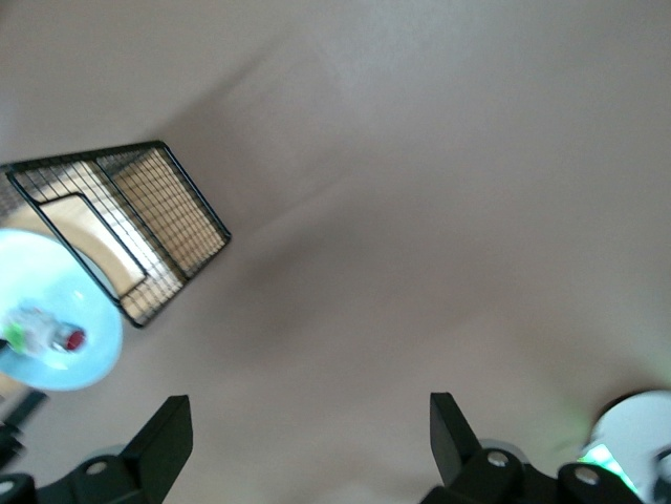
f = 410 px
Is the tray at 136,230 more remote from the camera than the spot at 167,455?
yes
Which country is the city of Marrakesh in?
Morocco
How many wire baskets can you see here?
One
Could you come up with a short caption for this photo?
A robot gripper looks down on a plain surface with items at its edges.
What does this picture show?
It shows a pale, mostly empty surface with a black wire basket and a light blue round dish on the left, a white round object at the lower right, and black gripper fingers along the bottom.
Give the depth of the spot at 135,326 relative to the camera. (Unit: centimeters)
33.2 cm
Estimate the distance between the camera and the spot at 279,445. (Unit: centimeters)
69.8 cm
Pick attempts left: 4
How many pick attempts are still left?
There are 4 pick attempts left.
